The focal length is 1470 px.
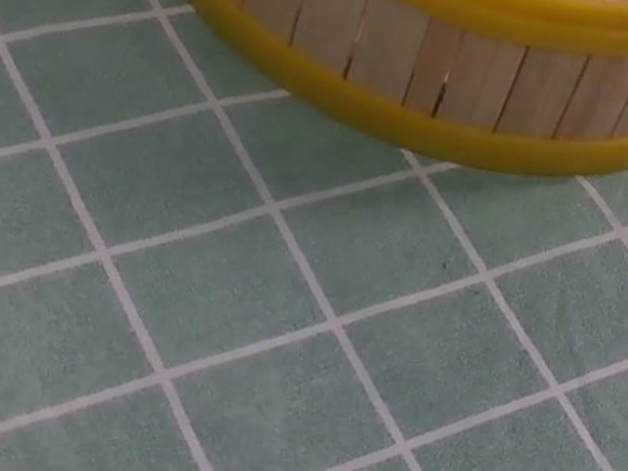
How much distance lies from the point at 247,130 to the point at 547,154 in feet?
0.277

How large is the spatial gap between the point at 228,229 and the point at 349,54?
0.196 ft

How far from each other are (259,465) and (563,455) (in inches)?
3.02

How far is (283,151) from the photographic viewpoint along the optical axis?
402mm

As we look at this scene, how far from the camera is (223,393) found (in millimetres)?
353

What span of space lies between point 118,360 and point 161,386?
12 mm

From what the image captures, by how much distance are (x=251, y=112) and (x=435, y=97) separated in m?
0.051

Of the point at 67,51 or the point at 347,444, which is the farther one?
the point at 67,51

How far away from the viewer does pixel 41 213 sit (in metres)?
0.374

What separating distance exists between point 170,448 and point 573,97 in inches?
5.74

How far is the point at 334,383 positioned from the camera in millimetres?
361

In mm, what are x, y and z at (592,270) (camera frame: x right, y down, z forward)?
(77, 10, 401)

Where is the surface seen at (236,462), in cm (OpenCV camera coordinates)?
(-1.8, 5.2, 34.3)

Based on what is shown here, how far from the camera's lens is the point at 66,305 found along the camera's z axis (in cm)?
35.9

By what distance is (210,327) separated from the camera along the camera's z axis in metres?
0.363

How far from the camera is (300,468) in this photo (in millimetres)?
345

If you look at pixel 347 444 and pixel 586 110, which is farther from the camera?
pixel 586 110

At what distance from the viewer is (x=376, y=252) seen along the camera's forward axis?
0.388 metres

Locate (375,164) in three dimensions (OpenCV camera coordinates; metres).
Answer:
(0.017, -0.020, 0.408)

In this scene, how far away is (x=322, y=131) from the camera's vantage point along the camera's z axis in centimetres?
41.1
